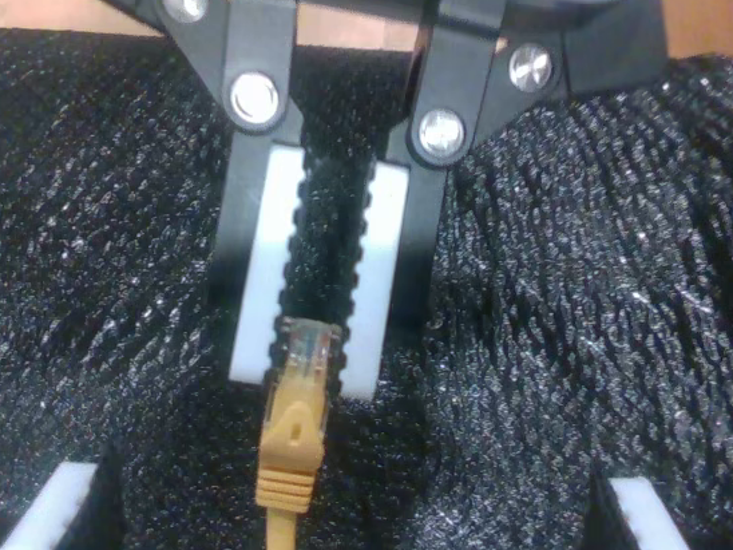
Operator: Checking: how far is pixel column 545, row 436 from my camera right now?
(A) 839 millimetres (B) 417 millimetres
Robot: (B)
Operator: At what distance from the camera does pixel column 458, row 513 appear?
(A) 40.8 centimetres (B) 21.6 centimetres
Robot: (A)
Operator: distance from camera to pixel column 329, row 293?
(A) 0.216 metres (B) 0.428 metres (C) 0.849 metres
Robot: (B)
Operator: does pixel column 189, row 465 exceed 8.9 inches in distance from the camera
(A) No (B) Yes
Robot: (B)
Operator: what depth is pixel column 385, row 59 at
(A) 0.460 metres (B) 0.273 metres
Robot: (A)
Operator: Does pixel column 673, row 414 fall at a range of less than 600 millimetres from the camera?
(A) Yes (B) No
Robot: (A)
